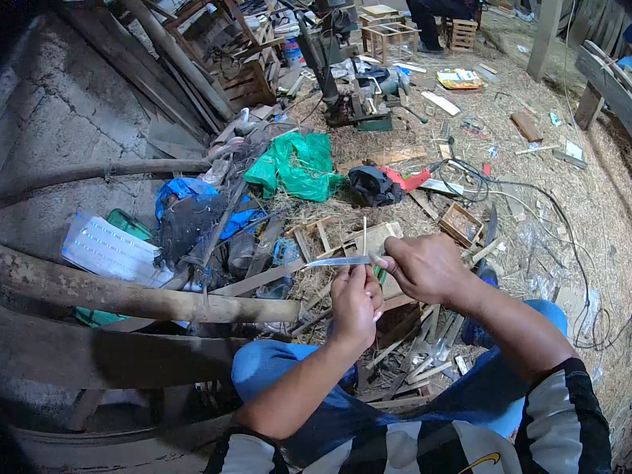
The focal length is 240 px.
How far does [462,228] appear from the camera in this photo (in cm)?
80.7

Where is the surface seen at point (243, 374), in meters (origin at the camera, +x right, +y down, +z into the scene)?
(-0.134, 0.243, 0.373)

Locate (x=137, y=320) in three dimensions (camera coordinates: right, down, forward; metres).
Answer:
(-0.581, 0.259, 0.595)

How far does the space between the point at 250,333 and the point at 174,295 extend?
0.45 m

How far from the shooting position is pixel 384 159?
0.97m

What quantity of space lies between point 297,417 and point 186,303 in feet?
1.35

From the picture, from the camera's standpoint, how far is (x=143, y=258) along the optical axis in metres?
0.80

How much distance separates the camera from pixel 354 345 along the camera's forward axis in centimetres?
28.5

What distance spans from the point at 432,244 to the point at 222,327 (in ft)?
2.77

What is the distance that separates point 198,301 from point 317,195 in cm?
56.8

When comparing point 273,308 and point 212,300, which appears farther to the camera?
point 273,308

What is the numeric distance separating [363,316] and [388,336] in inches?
21.32

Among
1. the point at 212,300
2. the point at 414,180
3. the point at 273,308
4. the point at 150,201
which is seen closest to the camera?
the point at 212,300

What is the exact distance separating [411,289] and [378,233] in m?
0.41

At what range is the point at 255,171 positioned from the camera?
2.857 feet

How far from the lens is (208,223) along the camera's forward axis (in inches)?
32.79

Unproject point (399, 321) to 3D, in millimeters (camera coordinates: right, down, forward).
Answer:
(274, 280, 743)

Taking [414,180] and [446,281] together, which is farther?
[414,180]

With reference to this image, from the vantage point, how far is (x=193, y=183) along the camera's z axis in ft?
3.29

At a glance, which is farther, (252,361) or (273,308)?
(273,308)

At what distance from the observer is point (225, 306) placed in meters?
0.64

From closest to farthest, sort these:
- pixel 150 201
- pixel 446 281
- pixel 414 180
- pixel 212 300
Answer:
pixel 446 281 → pixel 212 300 → pixel 414 180 → pixel 150 201

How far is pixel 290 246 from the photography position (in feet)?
3.05
